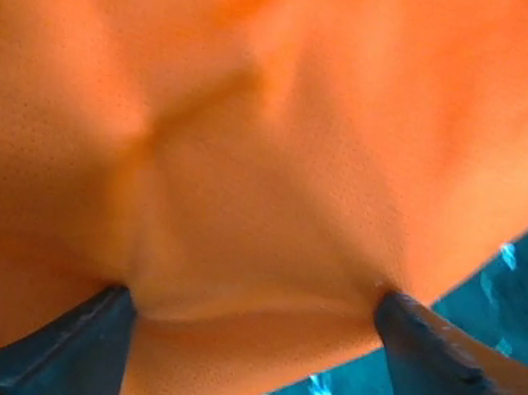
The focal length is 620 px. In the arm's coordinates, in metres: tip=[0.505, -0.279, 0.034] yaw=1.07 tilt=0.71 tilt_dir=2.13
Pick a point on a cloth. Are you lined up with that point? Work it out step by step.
Cloth: at (262, 84)
Where the gripper would land, going straight down: (251, 306)
Offset right in the image ≈ 0.000 m
Offset up in the image ≈ 0.052 m
Image right, in the arm's axes = (cos(yaw), sin(yaw)) = (cos(1.07), sin(1.07)) = (0.480, 0.877)
Image up, in the arm's axes = (-sin(yaw), cos(yaw)) = (-0.877, 0.480)
Move = offset right × image right + offset up × image up = 0.000 × (0.480, 0.877) + 0.052 × (-0.877, 0.480) = (-0.046, 0.025) m
Target = tip + move = (0.505, -0.279) + (-0.046, 0.025) = (0.459, -0.254) m
Distance to move = √((-0.046)² + 0.025²) = 0.052 m
Lined up (within 0.02 m)? 0.052 ≥ 0.02, so no
